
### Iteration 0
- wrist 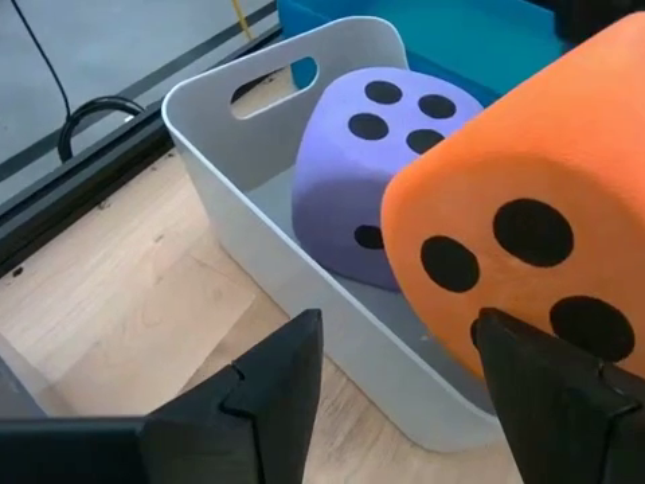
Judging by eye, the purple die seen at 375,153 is 16.2 centimetres from the camera.
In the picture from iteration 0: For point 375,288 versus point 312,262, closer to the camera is point 312,262.

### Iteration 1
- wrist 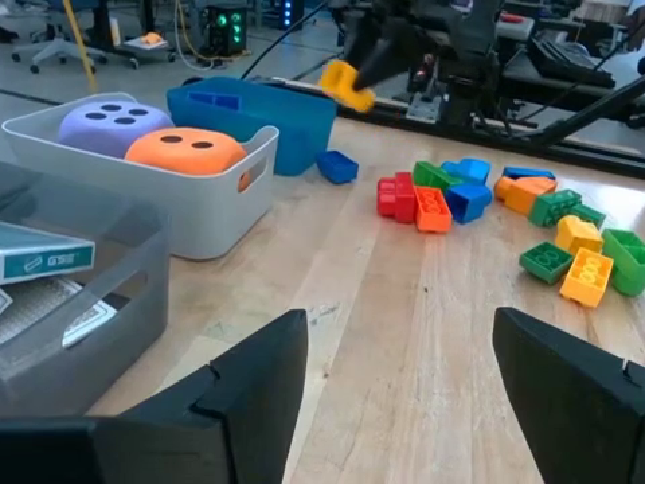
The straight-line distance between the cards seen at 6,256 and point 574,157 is 74.3 centimetres.
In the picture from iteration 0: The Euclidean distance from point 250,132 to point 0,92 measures 190.3 centimetres.
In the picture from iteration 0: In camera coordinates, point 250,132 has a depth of 23.5 centimetres.
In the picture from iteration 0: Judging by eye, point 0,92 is 168.4 centimetres from the camera.
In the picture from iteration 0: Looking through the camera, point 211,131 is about 21.8 centimetres away.
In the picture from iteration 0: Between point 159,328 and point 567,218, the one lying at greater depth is point 159,328.
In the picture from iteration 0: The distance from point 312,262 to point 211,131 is 10.6 centimetres.
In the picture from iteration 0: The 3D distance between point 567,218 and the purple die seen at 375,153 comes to 9.5 centimetres.
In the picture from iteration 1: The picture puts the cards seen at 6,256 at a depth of 26.0 centimetres.
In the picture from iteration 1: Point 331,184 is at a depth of 53.0 centimetres.
